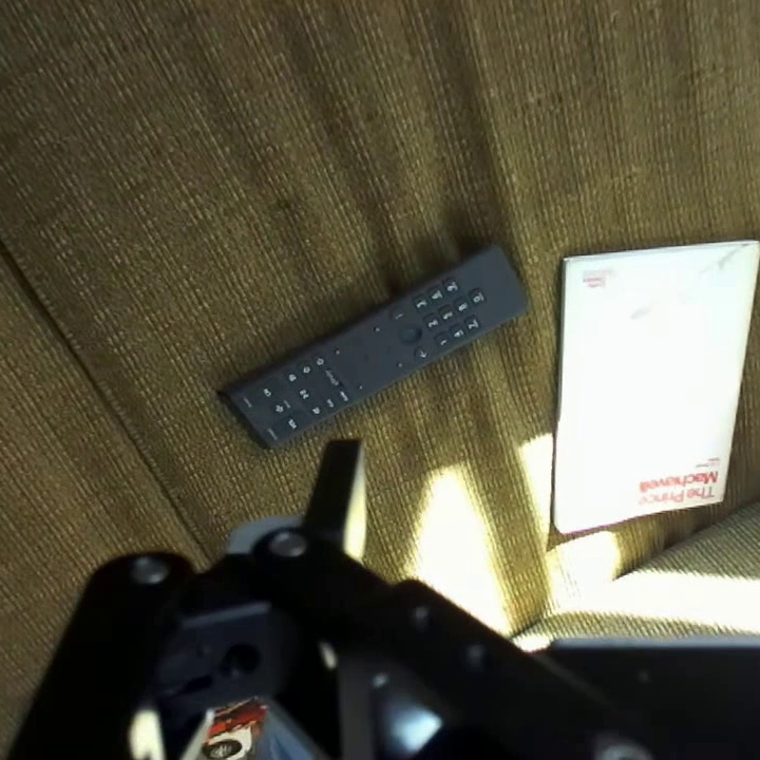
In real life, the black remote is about 17.3 cm long.
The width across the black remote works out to 4.2 cm.
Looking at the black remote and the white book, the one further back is the white book.
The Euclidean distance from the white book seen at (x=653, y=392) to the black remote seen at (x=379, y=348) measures 18.5 cm.
